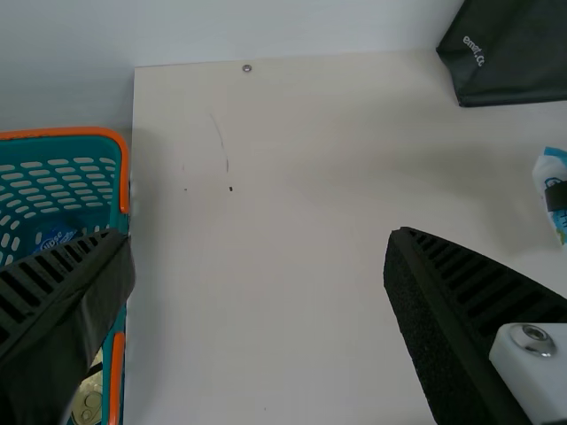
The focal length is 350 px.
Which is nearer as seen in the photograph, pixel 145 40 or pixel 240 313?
pixel 240 313

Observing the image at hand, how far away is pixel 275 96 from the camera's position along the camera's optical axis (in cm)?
51.1

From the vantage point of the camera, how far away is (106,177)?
0.490 meters

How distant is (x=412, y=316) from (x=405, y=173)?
0.408m

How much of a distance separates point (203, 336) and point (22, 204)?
1.187 feet

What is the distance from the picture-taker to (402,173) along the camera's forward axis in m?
0.470

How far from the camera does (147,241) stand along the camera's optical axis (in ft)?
1.352

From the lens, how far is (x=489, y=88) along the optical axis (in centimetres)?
50.6

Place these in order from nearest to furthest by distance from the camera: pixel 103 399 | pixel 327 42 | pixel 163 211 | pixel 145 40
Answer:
pixel 103 399 < pixel 163 211 < pixel 145 40 < pixel 327 42

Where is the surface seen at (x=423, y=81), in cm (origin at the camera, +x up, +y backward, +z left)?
(19.8, -54.1, -22.1)

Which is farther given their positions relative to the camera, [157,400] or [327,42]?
[327,42]

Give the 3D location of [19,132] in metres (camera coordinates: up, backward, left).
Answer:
(0.091, -0.415, 0.321)

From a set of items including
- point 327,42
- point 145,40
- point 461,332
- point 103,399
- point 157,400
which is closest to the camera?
point 461,332

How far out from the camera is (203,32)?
18.97 inches

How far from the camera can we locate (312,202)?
444 mm

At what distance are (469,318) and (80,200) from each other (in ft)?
1.910

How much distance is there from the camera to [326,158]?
1.549 ft

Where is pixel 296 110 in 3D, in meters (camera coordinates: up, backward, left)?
(0.141, -0.502, -0.018)

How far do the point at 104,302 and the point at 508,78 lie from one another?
58.5 cm

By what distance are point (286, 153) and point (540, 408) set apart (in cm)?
43.1

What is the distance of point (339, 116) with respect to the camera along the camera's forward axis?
50.2 cm

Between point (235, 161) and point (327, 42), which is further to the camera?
point (327, 42)

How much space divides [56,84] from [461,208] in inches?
24.16
